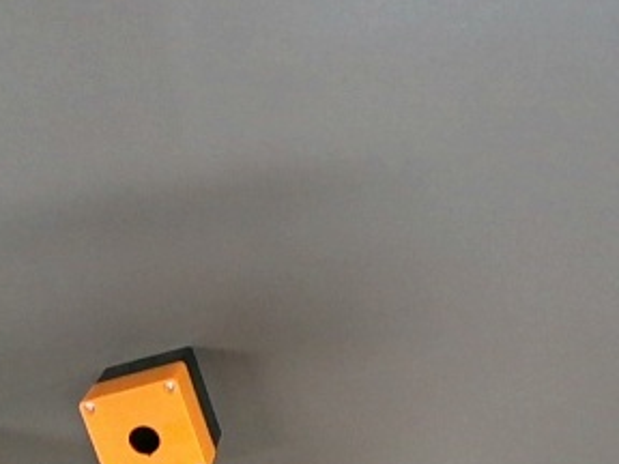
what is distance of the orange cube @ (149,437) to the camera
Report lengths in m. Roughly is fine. About 0.59 meters.
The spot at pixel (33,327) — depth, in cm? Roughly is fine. Approximately 63 centimeters.
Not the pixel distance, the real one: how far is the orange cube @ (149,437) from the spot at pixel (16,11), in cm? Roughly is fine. Roughly 31 centimeters.
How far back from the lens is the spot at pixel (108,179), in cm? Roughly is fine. About 60 centimeters.
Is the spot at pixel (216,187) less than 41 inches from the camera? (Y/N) Y
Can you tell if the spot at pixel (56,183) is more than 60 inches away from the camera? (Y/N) N
